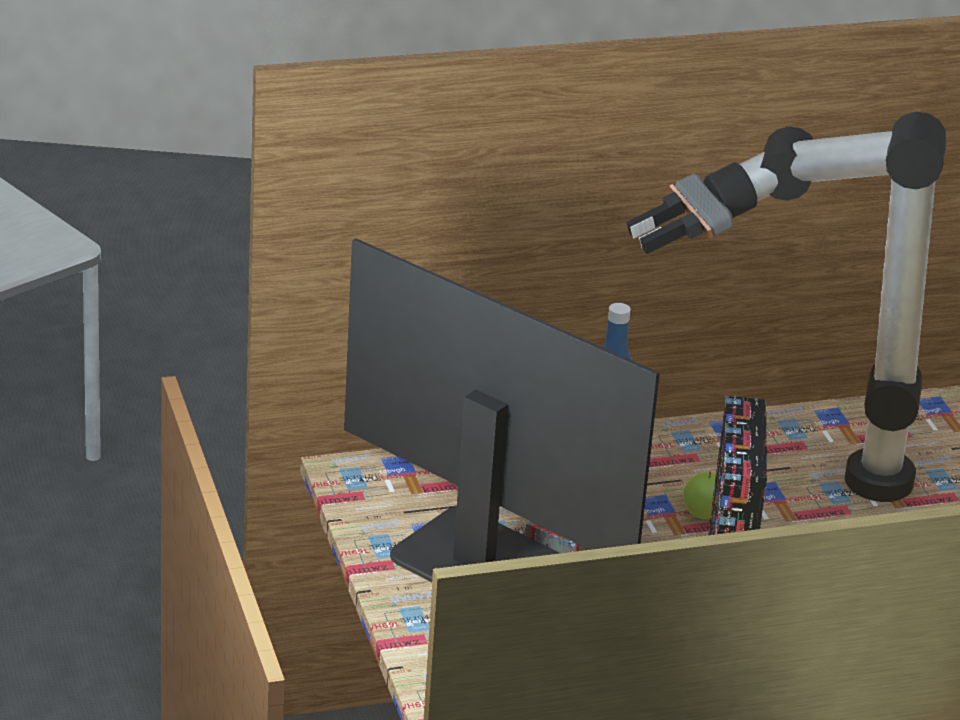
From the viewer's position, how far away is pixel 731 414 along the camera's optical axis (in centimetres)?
375.0

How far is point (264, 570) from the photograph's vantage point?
4.62m

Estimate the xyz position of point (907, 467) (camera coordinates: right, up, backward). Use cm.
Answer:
(63.2, -15.9, -414.7)

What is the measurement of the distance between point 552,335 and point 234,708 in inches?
25.36

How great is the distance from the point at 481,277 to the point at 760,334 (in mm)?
518

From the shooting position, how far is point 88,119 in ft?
21.21

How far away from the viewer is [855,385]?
15.624 feet

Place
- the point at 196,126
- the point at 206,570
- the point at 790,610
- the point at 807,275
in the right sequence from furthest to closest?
1. the point at 196,126
2. the point at 807,275
3. the point at 206,570
4. the point at 790,610

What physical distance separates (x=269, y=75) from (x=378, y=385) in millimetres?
532

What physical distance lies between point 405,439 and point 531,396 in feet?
0.86

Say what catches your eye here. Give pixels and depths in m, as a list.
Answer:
- monitor (494, 415): 3.761 m

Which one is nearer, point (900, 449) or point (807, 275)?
point (900, 449)

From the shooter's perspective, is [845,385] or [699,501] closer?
[699,501]

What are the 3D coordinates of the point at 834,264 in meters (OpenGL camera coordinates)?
(0.583, 0.157, -4.614)

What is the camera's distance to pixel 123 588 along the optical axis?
16.646ft

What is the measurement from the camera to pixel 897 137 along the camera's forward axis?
3851 millimetres

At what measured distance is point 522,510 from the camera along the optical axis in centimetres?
383.9

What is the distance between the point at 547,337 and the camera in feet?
12.08
